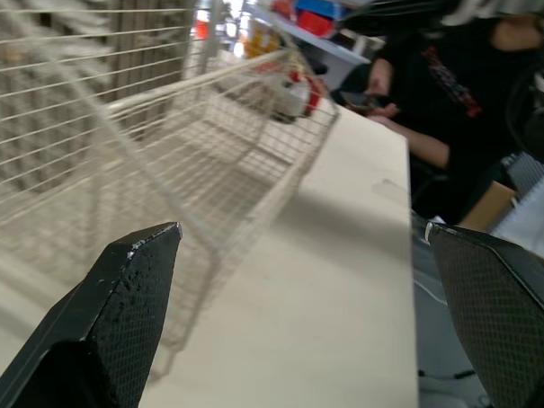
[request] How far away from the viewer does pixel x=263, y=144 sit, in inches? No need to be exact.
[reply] 17
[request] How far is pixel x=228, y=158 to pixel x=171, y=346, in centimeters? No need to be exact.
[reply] 25
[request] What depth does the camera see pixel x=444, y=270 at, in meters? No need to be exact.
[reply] 0.09
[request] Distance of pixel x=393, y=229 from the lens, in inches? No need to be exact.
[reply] 17
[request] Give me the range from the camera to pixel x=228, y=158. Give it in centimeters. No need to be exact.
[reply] 40
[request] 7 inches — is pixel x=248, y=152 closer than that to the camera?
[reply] No.
